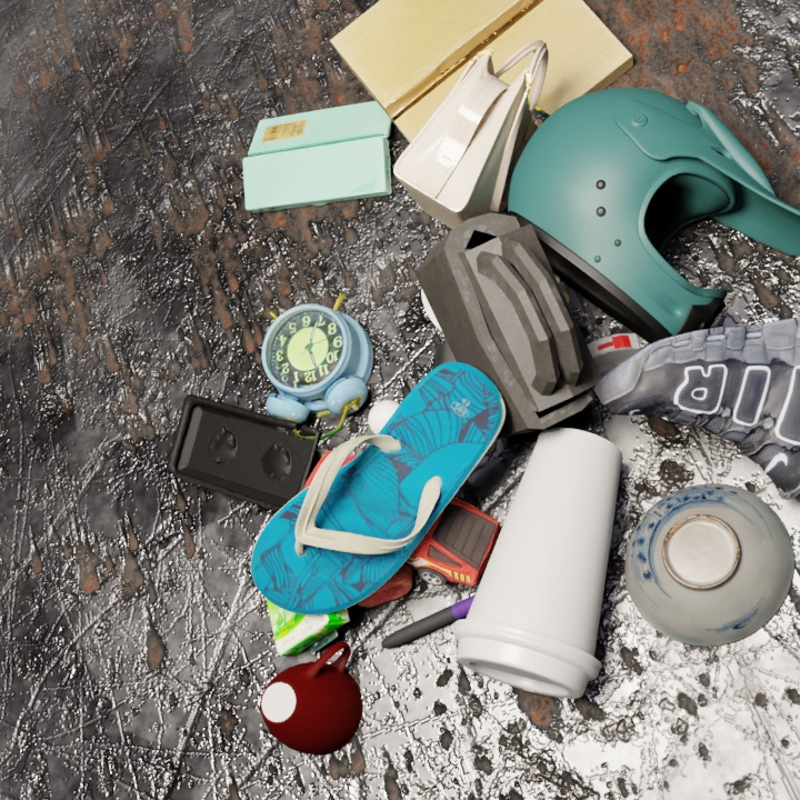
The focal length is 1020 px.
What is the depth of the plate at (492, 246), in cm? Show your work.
Edges: (420, 297), (531, 229)
Actual span across the view ≈ 14.0 cm
Apparent span = √((531 - 420)² + (297 - 229)²) = 130 px
Depth = focal length · actual span / apparent span = 1020 · 14.0 / 130 = 109.8 cm
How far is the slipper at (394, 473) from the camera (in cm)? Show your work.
Edges: (484, 373), (280, 606)
Actual span across the view ≈ 27.7 cm
Apparent span = √((484 - 280)² + (606 - 373)²) = 310 px
Depth = focal length · actual span / apparent span = 1020 · 27.7 / 310 = 91.1 cm
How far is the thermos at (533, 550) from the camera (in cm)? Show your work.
Edges: (552, 429), (524, 690)
Actual span across the view ≈ 23.6 cm
Apparent span = √((552 - 524)² + (690 - 429)²) = 262 px
Depth = focal length · actual span / apparent span = 1020 · 23.6 / 262 = 91.9 cm
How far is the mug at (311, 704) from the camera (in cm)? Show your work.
Edges: (332, 643), (332, 752)
Actual span across the view ≈ 10.3 cm
Apparent span = 752 - 643 = 109 px
Depth = focal length · actual span / apparent span = 1020 · 10.3 / 109 = 96.4 cm
